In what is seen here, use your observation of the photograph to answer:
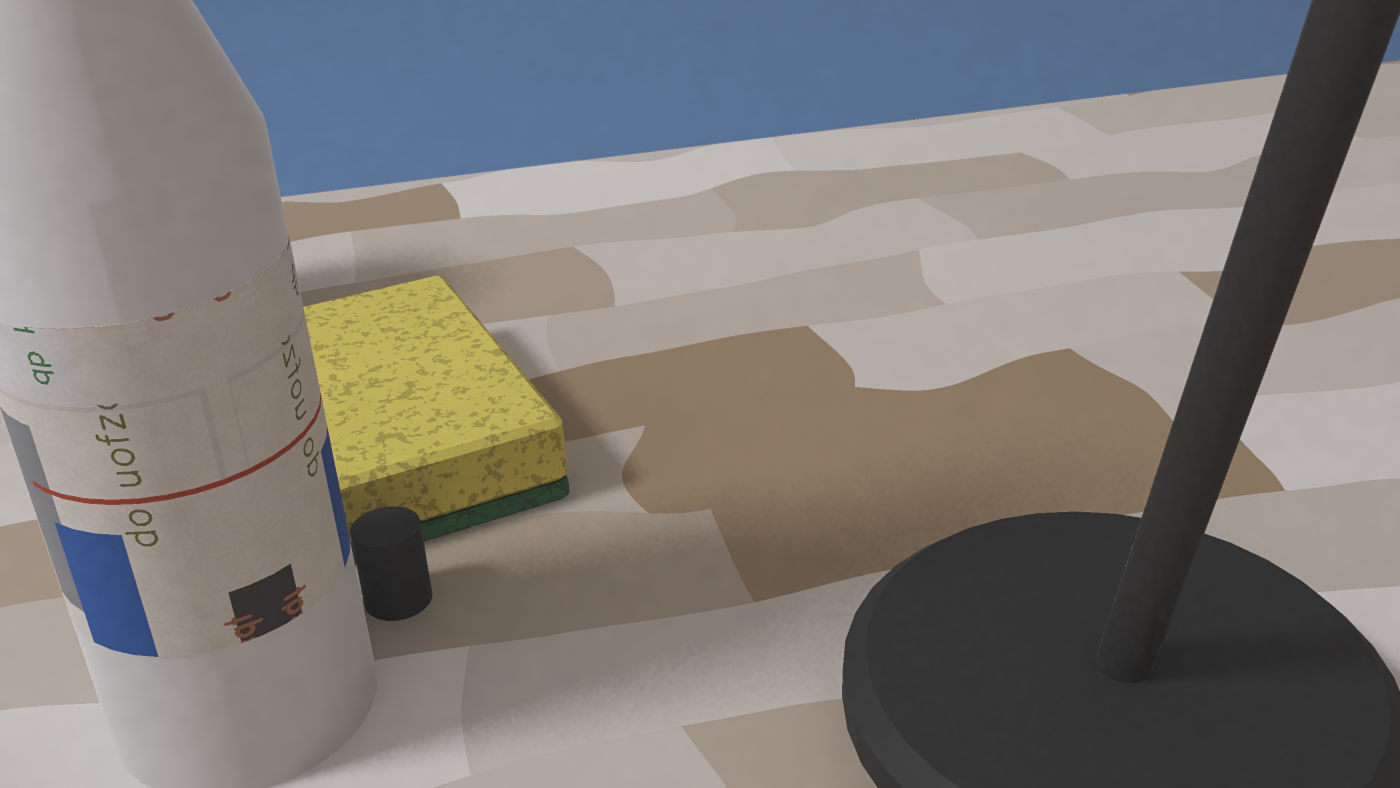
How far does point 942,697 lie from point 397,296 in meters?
0.236

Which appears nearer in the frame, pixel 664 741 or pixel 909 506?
pixel 664 741

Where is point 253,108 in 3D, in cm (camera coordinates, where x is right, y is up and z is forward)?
(-8.3, 5.3, 26.3)

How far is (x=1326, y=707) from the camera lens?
0.291m

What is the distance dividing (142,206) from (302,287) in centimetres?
28.9

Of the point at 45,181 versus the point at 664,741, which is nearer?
the point at 45,181

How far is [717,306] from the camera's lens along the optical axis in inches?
19.61

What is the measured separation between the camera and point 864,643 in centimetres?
31.4

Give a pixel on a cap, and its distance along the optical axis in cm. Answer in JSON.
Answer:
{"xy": [391, 563], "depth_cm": 34.5}

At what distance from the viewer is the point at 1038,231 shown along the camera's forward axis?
543 millimetres

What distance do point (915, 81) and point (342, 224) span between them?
2.327 meters

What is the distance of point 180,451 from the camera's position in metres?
0.263

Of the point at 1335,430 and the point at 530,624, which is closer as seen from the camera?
the point at 530,624

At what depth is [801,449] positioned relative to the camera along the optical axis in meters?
0.416

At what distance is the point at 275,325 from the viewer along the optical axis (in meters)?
0.270

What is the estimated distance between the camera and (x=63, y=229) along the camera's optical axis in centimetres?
23.7

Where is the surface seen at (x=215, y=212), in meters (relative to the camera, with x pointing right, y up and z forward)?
(-0.086, 0.032, 0.250)

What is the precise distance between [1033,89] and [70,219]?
2.629 meters
